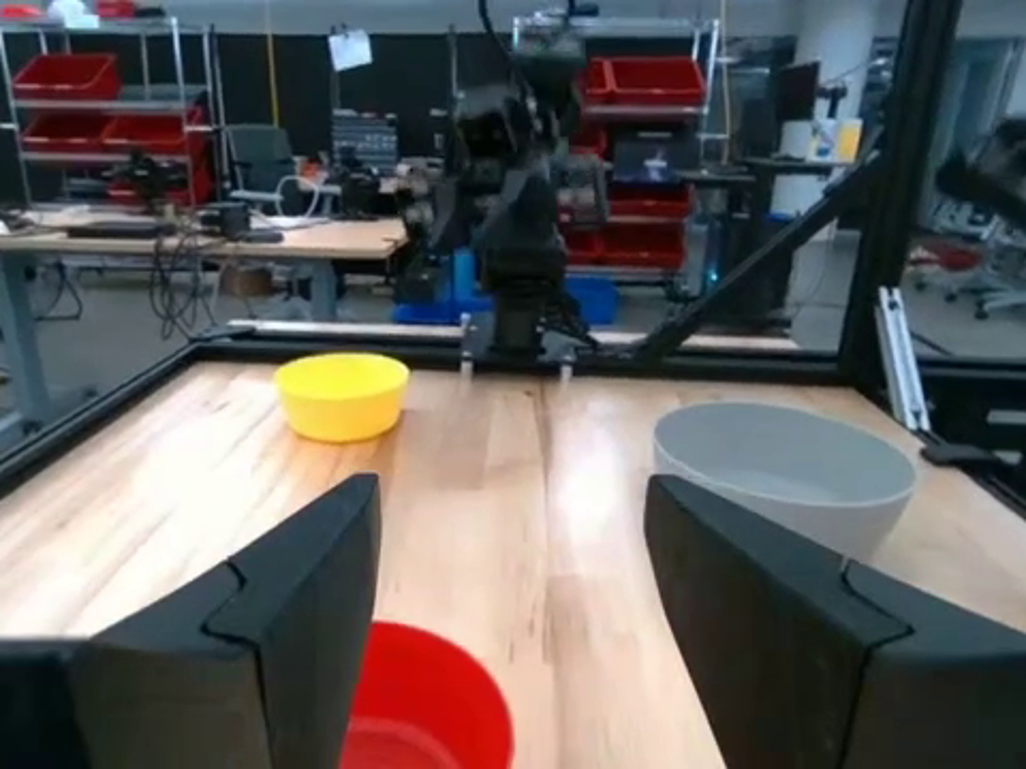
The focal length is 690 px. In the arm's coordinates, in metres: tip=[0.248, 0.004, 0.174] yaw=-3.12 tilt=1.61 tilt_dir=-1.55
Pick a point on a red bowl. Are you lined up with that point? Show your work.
Red bowl: at (432, 714)
Going straight down, the gripper lands: below the image
Offset right in the image ≈ -0.016 m
Offset up in the image ≈ 0.147 m
Image right, in the arm's axes = (cos(yaw), sin(yaw)) = (cos(-3.12), sin(-3.12)) = (-1.000, -0.022)
Image up, in the arm's axes = (-sin(yaw), cos(yaw)) = (0.022, -1.000)
Move = offset right × image right + offset up × image up = -0.016 × (-1.000, -0.022) + 0.147 × (0.022, -1.000) = (0.019, -0.147) m
Goal = tip + move = (0.248, 0.004) + (0.019, -0.147) = (0.267, -0.143) m
Length of the move = √(0.019² + (-0.147)²) = 0.148 m
Lined up (within 0.02 m)? 0.148 ≥ 0.02, so no
